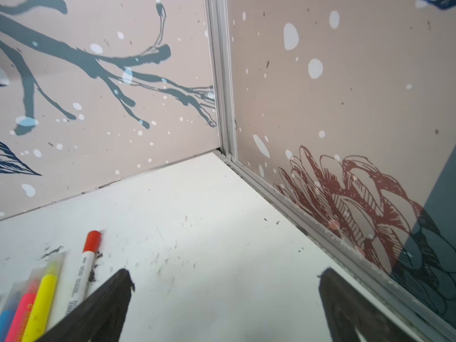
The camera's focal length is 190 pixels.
How much do the fingers need to go left or right to get in line with the yellow pen? Use centimetres. Positive means right. -> -19.5
Sideways distance, fingertips to the red cap at <94, 235>? Use centimetres. Positive means right. -> -19.9
Is the yellow pen still farther away than 10 cm along the line the tool tip is pointing? -> no
Is the gripper going to be short of the red cap at <94, 235> even after moving 30 cm in the direction it points? -> no
